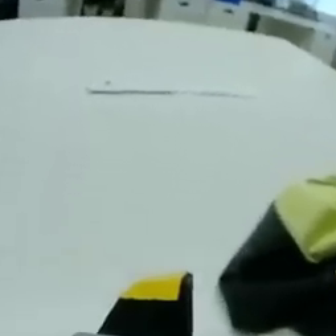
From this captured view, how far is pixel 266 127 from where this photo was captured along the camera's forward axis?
0.366 metres

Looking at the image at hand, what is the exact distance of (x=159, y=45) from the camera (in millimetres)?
619

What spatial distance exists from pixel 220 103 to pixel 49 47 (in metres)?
0.420

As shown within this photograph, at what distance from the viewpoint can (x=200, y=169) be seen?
28.2cm

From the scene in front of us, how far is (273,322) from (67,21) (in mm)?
905

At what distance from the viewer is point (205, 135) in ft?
1.097

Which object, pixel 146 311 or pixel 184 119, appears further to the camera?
pixel 184 119

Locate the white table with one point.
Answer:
(24,150)

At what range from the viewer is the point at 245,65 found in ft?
1.910

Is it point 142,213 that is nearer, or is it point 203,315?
point 203,315

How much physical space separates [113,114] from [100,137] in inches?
2.09

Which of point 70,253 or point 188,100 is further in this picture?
point 188,100

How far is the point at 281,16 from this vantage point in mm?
2299

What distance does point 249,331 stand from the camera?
15.4 cm

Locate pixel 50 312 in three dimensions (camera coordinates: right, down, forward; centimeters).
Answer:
(-8.5, 9.2, 15.8)

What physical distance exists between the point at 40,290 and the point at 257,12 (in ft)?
8.646

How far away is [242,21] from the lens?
216.6cm

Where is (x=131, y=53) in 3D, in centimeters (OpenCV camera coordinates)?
(-8.7, -23.0, 54.8)
